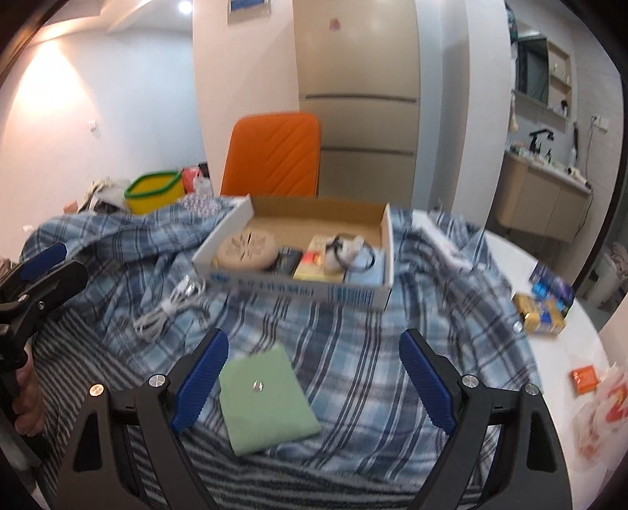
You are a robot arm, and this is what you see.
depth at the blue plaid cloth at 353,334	9.2 inches.
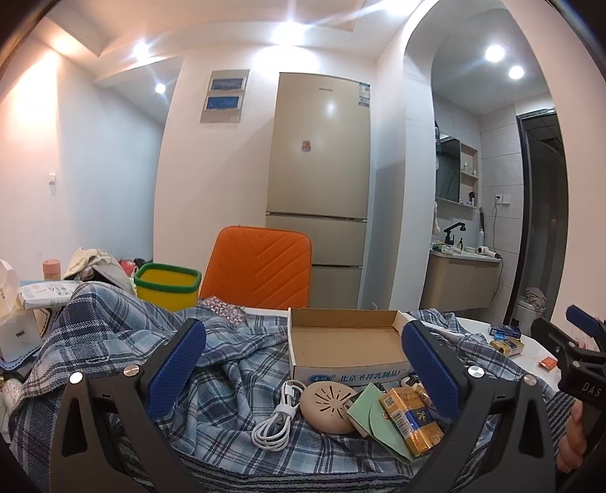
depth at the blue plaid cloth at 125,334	5.6 inches.
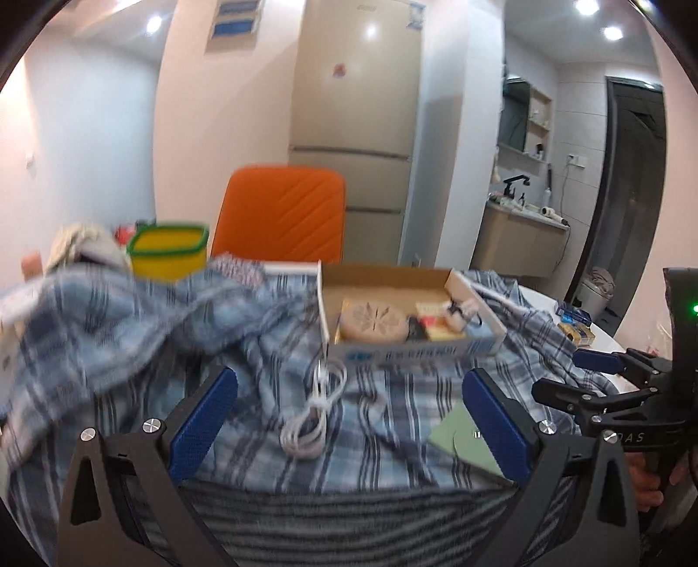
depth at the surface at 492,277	20.6 inches.
